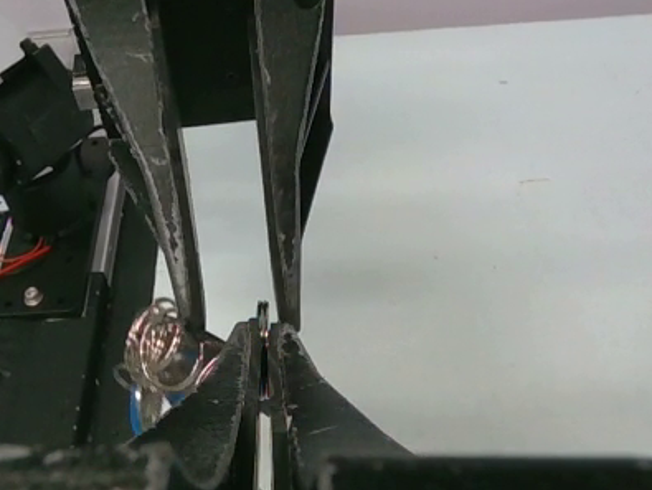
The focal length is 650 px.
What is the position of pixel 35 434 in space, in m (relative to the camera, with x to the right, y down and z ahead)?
(-0.188, 0.123, 0.398)

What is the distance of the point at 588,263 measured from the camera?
507 millimetres

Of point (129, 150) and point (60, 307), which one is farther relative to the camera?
point (60, 307)

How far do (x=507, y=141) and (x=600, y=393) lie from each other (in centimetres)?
25.2

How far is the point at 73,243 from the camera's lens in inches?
19.70

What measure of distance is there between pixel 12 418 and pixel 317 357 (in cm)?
20.8

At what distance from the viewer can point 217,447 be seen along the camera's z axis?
0.077 m

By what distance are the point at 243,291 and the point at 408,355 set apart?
0.427ft

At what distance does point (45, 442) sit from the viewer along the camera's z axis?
395 mm

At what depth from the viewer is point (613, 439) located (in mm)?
414

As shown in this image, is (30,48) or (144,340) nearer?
(144,340)

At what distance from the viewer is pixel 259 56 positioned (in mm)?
160

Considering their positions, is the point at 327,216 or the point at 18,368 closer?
the point at 18,368

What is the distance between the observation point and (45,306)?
0.459 meters

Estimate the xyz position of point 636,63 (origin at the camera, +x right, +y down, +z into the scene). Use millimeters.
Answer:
(309, -181, 674)

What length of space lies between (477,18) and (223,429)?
2.509ft

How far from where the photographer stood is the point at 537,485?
0.034 m

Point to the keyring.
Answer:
(264, 340)
